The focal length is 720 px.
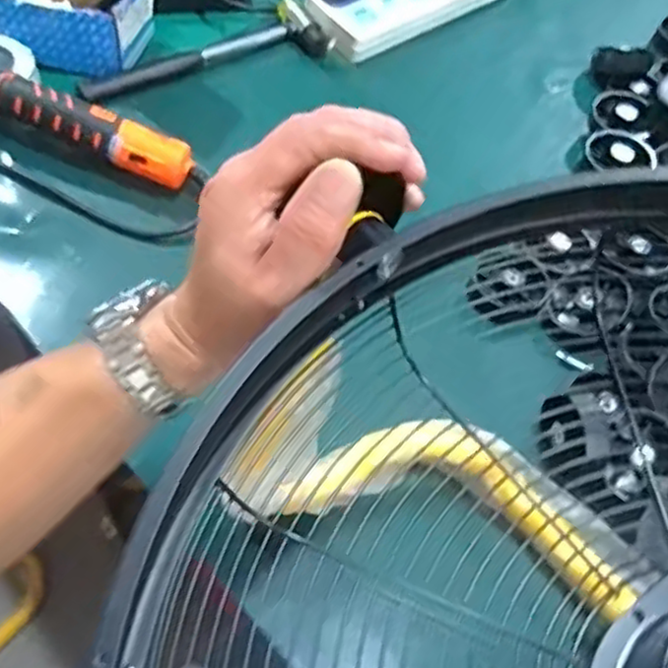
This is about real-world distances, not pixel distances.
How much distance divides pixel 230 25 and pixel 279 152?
685 mm

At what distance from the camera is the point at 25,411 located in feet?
1.111

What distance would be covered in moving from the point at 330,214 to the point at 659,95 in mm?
644

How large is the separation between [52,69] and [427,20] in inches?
16.77

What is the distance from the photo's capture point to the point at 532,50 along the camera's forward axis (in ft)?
2.877

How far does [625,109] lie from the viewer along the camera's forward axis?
0.784m

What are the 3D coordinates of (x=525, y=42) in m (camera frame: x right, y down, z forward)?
(0.234, -0.349, 0.885)

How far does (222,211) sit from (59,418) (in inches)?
5.12

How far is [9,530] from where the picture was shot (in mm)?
341

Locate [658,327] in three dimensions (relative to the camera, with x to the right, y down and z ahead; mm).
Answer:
(274, -3, 593)

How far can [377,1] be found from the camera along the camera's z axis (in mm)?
853

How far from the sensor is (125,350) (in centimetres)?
33.8

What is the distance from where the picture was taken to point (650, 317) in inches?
23.61

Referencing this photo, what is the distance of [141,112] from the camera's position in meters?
0.785

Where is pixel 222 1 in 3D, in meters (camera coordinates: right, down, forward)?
(-0.132, -0.393, 0.895)

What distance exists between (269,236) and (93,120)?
0.443 meters

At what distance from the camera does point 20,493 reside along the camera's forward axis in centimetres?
33.9

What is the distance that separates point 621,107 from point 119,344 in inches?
25.98
